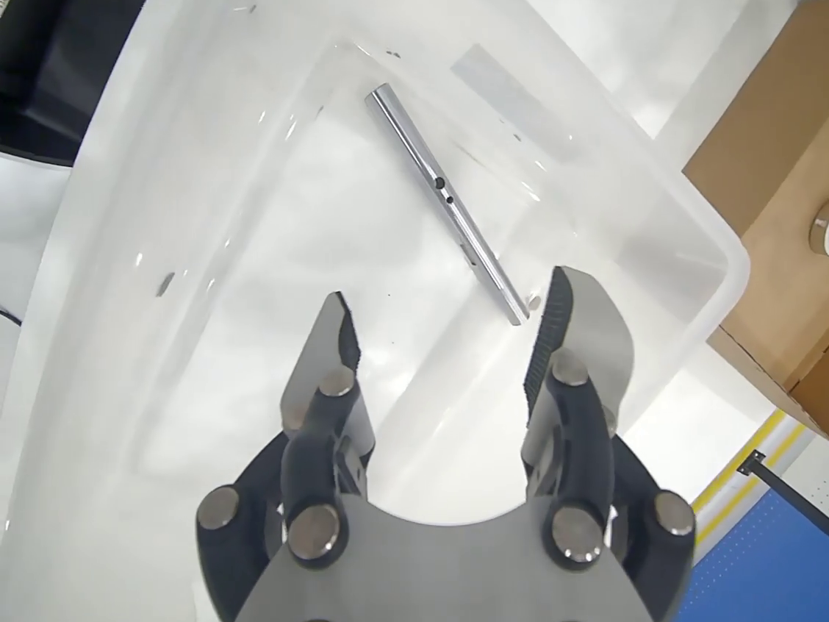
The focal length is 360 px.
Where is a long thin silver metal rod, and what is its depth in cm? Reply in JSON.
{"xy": [384, 104], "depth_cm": 17.6}
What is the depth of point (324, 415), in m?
0.079
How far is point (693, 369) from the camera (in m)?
0.320
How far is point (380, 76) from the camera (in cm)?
17.4
